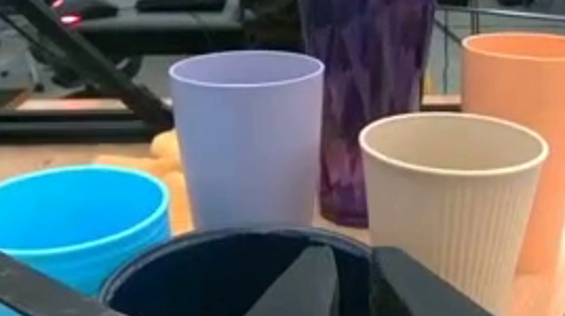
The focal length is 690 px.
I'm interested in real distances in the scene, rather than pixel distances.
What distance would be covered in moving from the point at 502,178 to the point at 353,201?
0.184m

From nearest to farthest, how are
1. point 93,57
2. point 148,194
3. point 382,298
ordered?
point 382,298
point 148,194
point 93,57

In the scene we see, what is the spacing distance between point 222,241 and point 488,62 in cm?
18.3

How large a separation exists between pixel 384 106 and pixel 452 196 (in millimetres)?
153

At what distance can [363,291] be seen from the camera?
0.242 meters

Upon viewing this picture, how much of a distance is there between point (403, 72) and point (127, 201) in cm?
19.3

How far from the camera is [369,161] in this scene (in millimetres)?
291

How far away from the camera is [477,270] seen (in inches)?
11.43

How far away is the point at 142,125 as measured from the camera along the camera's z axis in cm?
78.4

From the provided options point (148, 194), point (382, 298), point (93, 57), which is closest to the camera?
point (382, 298)

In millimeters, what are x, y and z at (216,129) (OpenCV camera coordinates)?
(-30, -13, 316)

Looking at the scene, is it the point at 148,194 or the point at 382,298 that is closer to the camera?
the point at 382,298

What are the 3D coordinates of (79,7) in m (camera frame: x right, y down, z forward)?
(-0.351, -0.261, 1.183)

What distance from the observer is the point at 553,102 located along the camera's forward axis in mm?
352

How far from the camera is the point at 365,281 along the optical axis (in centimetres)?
24.1

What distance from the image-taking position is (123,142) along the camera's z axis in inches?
30.75

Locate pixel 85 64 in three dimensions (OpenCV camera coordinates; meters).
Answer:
(-0.217, -0.104, 0.756)

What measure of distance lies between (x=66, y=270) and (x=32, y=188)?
0.071m

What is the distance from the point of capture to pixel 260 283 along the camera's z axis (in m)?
0.268

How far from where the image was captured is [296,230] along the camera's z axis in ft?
0.854

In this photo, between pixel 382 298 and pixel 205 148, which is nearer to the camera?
pixel 382 298
